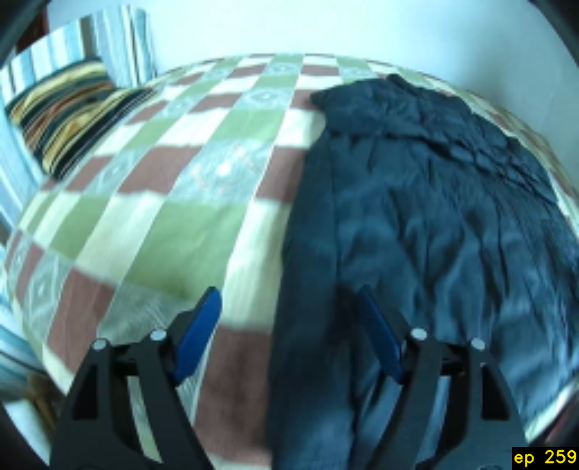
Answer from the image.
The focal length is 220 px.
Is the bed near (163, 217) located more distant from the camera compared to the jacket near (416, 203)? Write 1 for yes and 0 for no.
1
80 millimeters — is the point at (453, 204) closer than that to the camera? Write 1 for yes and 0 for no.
0
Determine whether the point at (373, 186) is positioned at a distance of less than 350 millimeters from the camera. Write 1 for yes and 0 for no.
1
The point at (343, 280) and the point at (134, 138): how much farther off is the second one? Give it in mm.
189 millimeters
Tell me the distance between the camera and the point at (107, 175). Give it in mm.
257 millimeters
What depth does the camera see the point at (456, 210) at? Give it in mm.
159 millimeters
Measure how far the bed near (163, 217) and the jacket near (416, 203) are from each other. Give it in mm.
234 millimeters
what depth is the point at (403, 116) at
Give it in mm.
274 millimeters
